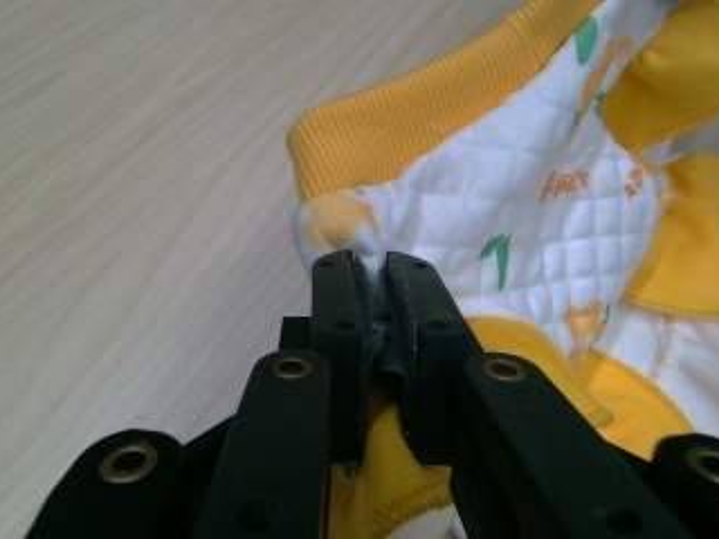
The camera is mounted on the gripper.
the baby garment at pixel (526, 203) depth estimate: 12 centimetres
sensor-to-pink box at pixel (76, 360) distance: not visible
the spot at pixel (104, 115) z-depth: 23 centimetres
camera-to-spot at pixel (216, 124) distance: 24 centimetres
